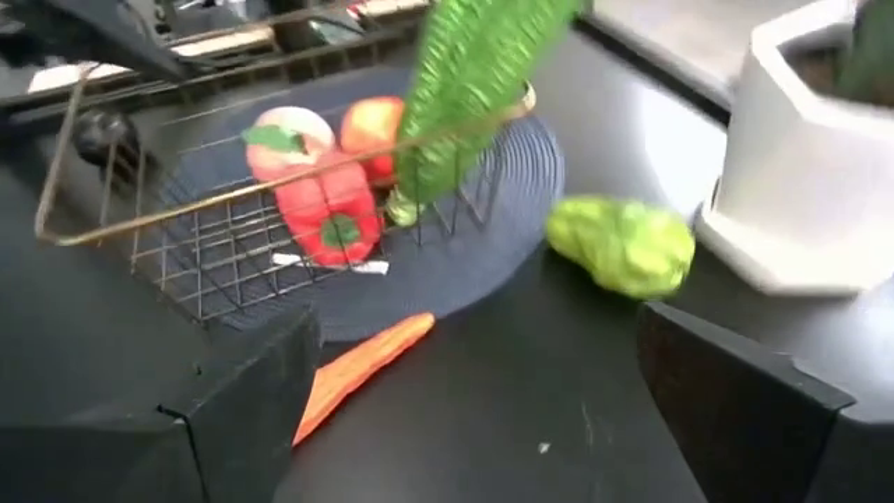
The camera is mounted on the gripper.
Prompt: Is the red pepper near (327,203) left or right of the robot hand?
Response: The answer is left.

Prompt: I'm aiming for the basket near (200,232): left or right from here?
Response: Left, judging by the image.

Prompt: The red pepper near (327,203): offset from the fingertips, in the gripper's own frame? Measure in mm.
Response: You'd move 88 millimetres left, 24 millimetres down and 202 millimetres forward.

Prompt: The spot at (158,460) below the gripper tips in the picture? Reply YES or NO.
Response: YES.

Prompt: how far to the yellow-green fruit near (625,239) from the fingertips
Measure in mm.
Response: roughly 214 millimetres

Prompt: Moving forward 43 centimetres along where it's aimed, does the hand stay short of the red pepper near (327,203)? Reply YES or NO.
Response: NO.

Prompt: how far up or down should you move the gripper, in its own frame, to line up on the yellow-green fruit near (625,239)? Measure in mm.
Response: It's 42 millimetres down.

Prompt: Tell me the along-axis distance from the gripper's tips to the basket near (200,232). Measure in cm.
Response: 27.8 centimetres ahead.

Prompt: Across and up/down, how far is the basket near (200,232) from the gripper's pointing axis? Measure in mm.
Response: Aligning the claw with the basket near (200,232) in the gripper's own frame takes 222 millimetres left and 70 millimetres down.

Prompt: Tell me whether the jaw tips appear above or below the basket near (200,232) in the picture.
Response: In the picture, the jaw tips are below the basket near (200,232).

